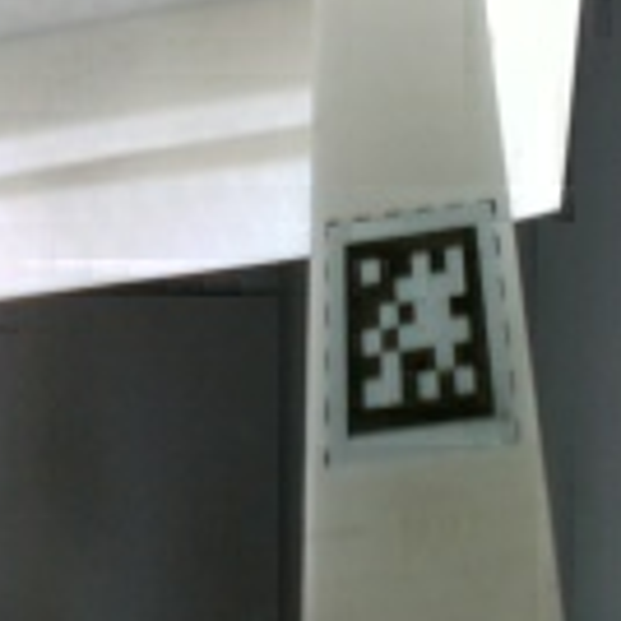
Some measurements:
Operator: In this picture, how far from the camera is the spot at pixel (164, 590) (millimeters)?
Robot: 329mm
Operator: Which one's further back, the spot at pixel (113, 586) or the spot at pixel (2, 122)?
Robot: the spot at pixel (113, 586)
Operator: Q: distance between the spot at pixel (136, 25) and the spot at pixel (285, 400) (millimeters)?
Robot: 100mm
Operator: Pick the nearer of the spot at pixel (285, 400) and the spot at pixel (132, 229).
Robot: the spot at pixel (132, 229)
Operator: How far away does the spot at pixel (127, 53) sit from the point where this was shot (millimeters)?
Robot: 202mm
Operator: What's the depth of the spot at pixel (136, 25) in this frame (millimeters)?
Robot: 206mm
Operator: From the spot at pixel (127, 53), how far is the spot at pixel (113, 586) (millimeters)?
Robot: 169mm
